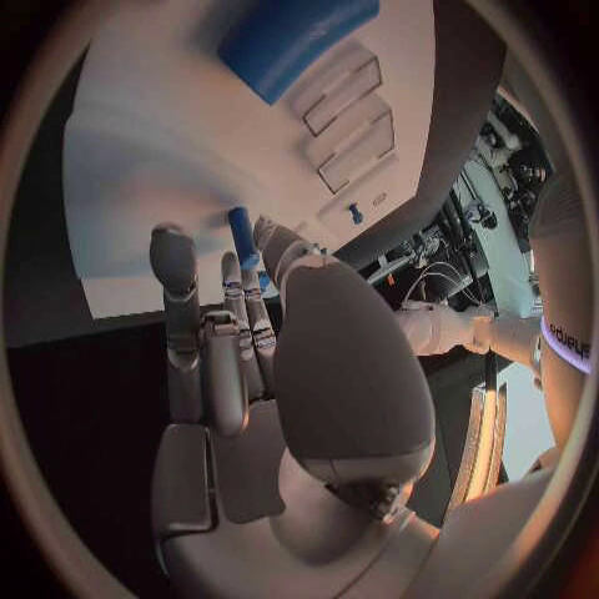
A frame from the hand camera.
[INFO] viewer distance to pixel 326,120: 8 cm
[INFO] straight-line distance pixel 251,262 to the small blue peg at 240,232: 2 cm
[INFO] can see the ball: false
